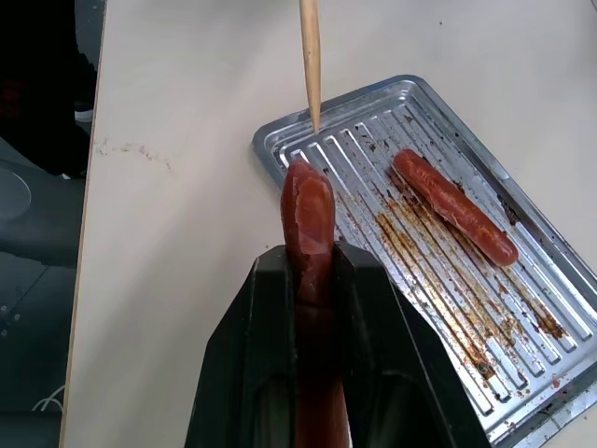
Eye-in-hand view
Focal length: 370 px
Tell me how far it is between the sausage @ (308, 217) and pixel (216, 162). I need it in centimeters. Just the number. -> 15.9
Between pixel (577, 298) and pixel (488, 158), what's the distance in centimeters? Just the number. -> 9.9
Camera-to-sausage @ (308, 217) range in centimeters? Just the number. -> 8.7
